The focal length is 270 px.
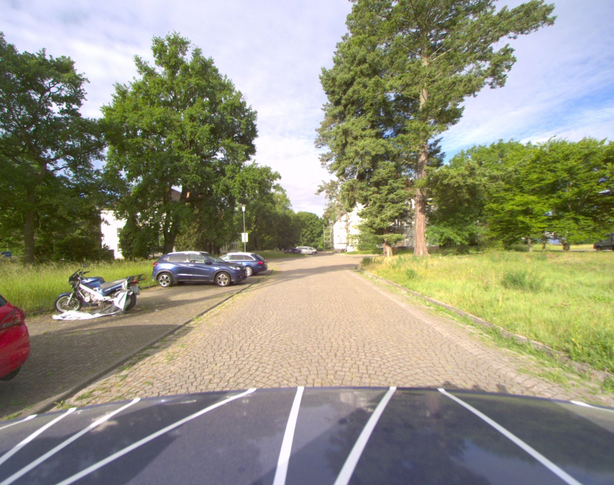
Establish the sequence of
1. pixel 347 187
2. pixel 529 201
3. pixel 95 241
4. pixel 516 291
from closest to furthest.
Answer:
pixel 516 291 < pixel 347 187 < pixel 529 201 < pixel 95 241

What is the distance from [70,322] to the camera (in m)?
6.50

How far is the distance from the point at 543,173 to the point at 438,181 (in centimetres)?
1509

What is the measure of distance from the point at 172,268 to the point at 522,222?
35.0 meters

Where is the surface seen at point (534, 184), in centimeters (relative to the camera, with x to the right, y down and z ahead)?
(2270, -579, 2805)

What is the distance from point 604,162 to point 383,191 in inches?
745

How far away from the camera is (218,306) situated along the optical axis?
8.36 m

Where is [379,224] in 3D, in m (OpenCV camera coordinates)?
(6.01, -1.46, 23.16)

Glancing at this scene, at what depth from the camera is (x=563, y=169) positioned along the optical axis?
968 inches

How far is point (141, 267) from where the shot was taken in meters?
14.8

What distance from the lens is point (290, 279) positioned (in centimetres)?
1487

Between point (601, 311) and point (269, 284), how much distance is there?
11.0 metres

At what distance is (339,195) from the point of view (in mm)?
28298

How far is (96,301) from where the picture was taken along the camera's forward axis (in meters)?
6.84

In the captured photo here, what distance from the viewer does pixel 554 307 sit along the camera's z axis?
6.37m

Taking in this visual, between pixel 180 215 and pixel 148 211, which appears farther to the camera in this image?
pixel 148 211

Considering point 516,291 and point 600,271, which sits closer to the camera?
point 516,291

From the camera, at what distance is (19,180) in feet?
57.1

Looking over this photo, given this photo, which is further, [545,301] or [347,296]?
[347,296]

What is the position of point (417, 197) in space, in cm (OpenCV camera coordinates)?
(921, -375, 2327)

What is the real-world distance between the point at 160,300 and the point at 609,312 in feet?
40.2

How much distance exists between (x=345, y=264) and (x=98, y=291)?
2130cm

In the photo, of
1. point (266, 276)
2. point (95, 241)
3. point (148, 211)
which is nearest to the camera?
point (266, 276)
